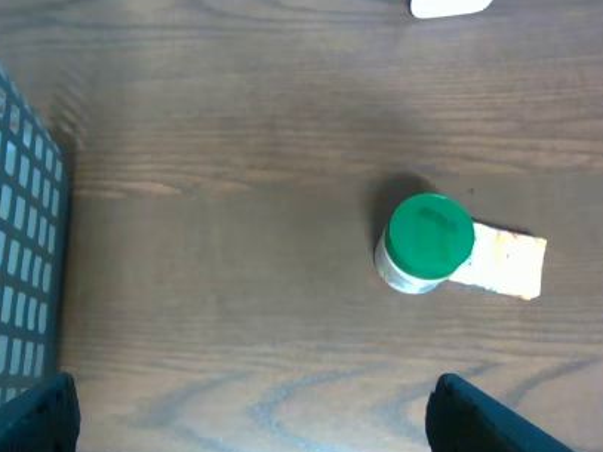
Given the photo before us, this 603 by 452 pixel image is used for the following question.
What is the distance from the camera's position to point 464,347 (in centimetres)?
44.4

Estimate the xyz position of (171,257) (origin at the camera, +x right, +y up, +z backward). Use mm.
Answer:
(-130, -31, -464)

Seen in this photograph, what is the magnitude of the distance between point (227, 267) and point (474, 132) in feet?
0.934

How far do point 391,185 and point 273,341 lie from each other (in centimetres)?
19.2

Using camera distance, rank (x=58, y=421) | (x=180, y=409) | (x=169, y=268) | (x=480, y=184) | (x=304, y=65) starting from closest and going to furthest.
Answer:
(x=58, y=421) < (x=180, y=409) < (x=169, y=268) < (x=480, y=184) < (x=304, y=65)

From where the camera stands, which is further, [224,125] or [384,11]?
[384,11]

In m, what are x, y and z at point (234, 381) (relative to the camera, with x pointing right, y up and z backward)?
(-0.061, -0.140, -0.429)

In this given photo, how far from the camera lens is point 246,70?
533 millimetres

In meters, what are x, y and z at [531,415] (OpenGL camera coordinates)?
(0.193, -0.161, -0.428)

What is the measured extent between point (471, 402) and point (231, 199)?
417 mm

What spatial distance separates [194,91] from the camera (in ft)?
1.717

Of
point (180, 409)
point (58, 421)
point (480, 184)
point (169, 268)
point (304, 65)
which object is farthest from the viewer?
point (304, 65)

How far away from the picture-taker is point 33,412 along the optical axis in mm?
76

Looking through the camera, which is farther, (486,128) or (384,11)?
(384,11)

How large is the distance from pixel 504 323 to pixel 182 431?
11.92 inches

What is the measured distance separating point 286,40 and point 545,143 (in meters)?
0.291

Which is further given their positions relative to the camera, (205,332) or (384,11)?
(384,11)

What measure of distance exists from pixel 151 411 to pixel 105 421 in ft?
0.141

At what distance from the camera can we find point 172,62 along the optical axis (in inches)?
21.08

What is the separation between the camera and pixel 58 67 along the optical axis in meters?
0.534

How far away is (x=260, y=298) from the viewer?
45.3 centimetres

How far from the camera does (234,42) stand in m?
0.544

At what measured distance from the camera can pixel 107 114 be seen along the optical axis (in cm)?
51.4
